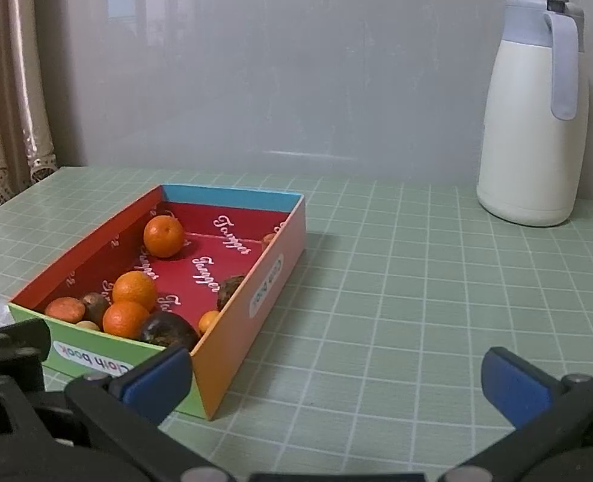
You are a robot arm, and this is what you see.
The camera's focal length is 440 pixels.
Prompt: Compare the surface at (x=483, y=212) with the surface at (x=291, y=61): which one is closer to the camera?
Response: The surface at (x=483, y=212)

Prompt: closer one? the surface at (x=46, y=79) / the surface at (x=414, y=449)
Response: The surface at (x=414, y=449)

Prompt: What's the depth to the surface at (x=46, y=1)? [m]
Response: Approximately 0.653m

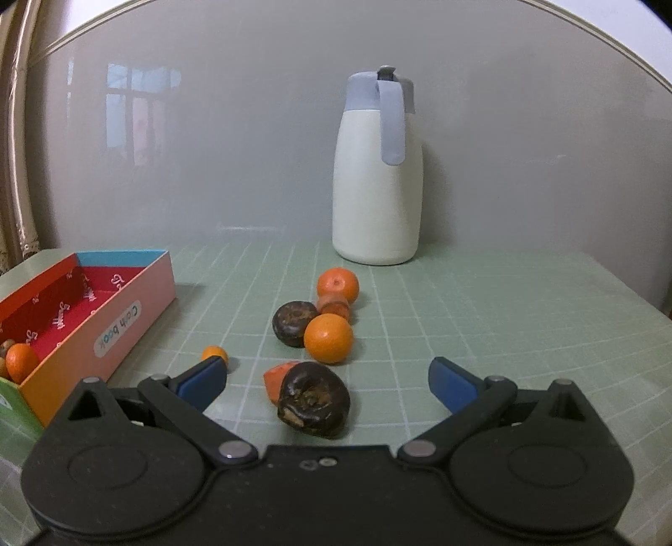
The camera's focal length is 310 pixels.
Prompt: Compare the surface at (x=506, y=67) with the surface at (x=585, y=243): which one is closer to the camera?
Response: The surface at (x=506, y=67)

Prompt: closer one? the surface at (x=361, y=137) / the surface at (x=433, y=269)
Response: The surface at (x=361, y=137)

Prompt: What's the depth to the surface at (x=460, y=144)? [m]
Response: Approximately 0.442m

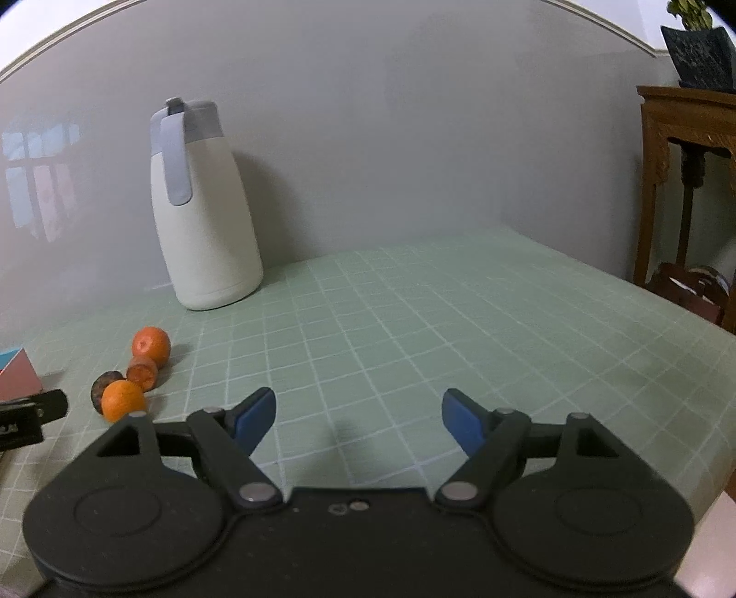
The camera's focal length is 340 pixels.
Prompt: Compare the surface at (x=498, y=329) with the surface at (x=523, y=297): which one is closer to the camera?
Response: The surface at (x=498, y=329)

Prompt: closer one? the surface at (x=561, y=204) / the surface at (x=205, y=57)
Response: The surface at (x=205, y=57)

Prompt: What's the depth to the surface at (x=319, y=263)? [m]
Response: Approximately 0.492m

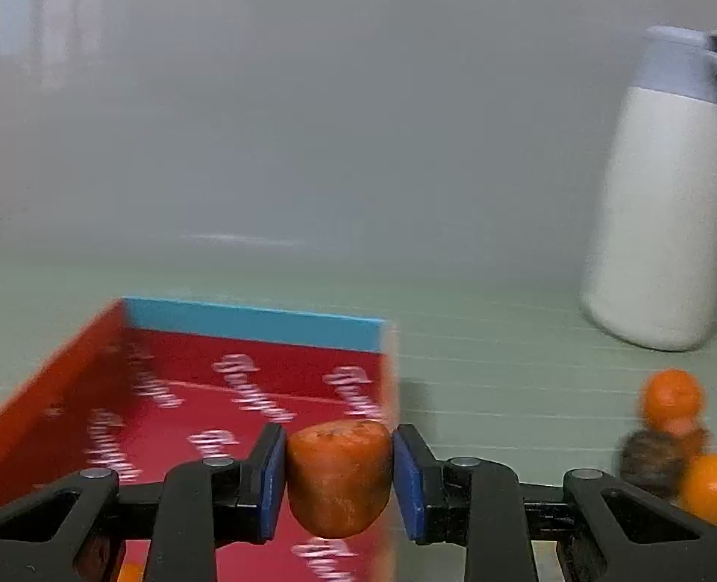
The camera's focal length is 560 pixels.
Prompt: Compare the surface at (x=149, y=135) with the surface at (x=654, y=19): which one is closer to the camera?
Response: The surface at (x=654, y=19)

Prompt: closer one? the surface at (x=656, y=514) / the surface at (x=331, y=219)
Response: The surface at (x=656, y=514)

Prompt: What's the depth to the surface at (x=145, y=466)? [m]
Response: Approximately 0.255m

